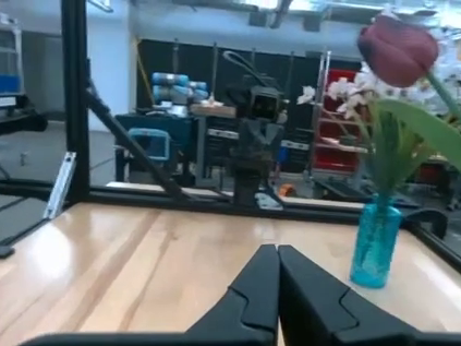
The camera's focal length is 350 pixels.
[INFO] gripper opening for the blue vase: 5cm.
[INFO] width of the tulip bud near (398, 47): 5cm.
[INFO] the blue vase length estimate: 13cm.
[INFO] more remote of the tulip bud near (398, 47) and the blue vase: The blue vase.
